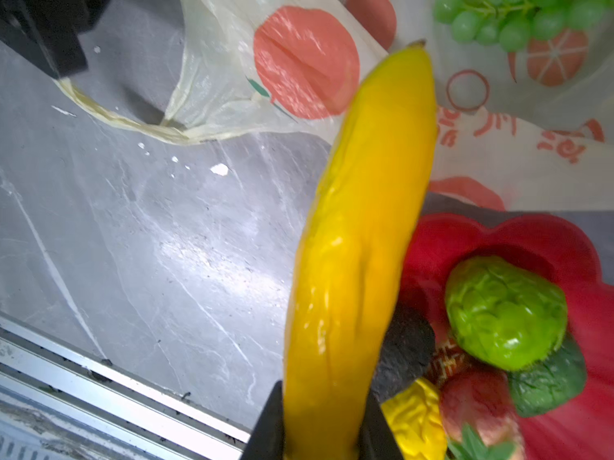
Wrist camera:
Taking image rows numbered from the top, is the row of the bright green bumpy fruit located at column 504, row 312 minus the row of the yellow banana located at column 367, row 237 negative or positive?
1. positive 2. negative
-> 1. positive
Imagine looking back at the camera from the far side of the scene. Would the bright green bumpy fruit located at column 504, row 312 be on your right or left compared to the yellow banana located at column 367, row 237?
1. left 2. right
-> 1. left
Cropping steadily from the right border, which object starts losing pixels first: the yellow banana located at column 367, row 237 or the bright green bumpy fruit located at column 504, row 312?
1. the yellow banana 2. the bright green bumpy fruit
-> 2. the bright green bumpy fruit
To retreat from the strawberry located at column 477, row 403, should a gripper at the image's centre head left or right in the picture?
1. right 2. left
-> 2. left
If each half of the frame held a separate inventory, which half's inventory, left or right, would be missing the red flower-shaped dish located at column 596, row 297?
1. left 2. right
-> 1. left
